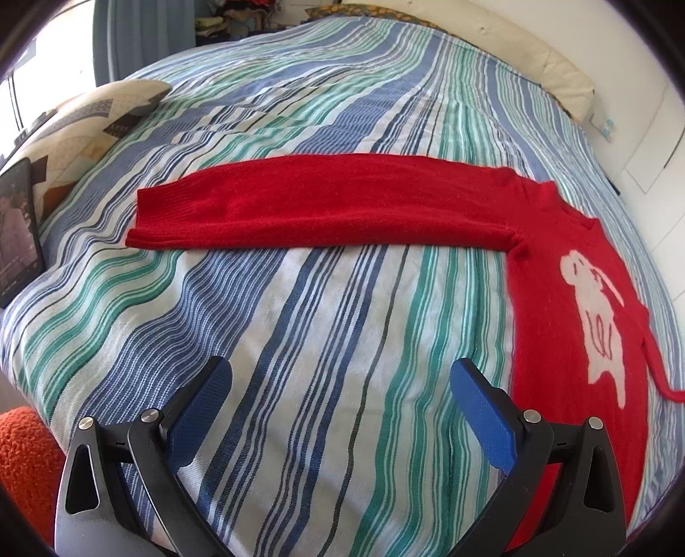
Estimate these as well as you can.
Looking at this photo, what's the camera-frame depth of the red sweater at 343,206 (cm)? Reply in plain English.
It's 19.0 cm away.
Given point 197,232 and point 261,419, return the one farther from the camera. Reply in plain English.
Point 197,232 is further away.
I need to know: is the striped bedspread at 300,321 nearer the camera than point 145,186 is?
Yes.
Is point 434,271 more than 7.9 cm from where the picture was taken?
Yes.
